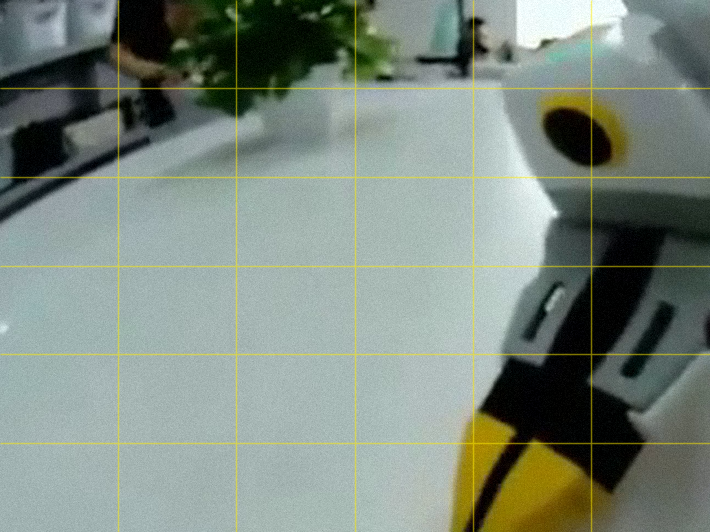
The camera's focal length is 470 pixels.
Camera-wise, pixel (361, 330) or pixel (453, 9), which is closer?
pixel (361, 330)

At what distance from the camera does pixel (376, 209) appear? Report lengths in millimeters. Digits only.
420

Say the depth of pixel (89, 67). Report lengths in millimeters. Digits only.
2152

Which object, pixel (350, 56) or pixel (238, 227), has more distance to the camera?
pixel (350, 56)

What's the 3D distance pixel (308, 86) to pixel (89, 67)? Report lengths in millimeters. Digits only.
2202

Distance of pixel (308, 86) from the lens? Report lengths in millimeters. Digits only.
715

